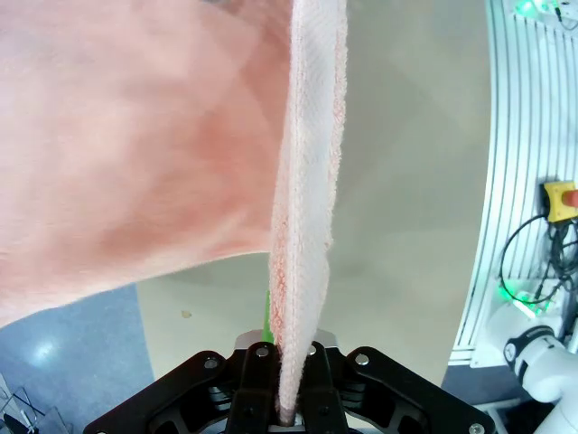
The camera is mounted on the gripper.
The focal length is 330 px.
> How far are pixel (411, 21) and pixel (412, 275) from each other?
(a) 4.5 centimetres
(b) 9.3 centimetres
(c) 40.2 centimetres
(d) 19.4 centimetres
(c) 40.2 centimetres
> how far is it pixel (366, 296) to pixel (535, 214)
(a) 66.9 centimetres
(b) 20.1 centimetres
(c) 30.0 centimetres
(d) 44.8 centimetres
(d) 44.8 centimetres
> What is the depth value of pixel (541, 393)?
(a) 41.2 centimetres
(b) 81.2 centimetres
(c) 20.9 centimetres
(a) 41.2 centimetres
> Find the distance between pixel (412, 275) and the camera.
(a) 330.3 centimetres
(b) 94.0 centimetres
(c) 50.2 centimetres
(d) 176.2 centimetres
(c) 50.2 centimetres
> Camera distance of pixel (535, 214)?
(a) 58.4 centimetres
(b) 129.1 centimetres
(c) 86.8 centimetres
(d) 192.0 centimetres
(a) 58.4 centimetres
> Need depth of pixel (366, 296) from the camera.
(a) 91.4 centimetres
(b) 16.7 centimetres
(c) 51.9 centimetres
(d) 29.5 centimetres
(c) 51.9 centimetres
